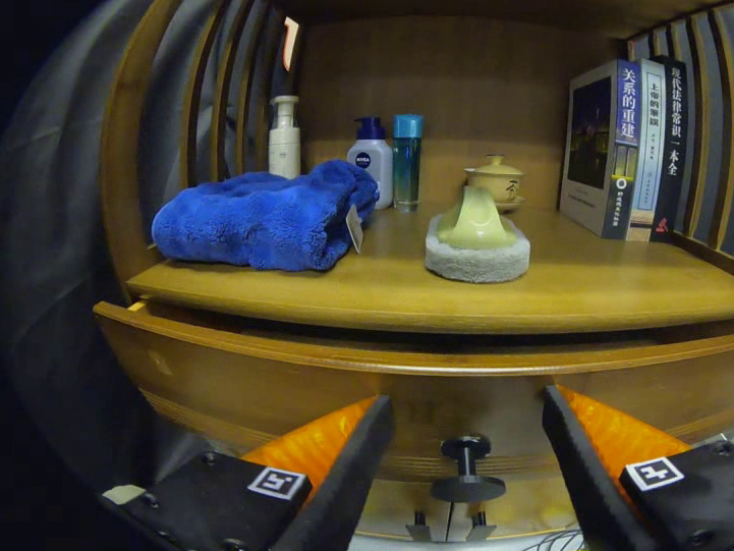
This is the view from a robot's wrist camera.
- Of the surface at (538,126) and the drawer @ (454,385), which is a longer way from the camera?
= surface at (538,126)
- What distance separates the surface at (231,103) from the camera (centimeters)? Just the number.
= 30.8
- Between the surface at (281,125) and the drawer @ (454,385), what's the distance (centimeters)? Just the number.
= 40.4
- In the actual world, the surface at (664,288) is how far from the surface at (558,173) (centimeters)? Just the number.
= 31.7
- Could you check which is nearer to the camera, the surface at (258,283) or the surface at (546,136)?
= surface at (258,283)
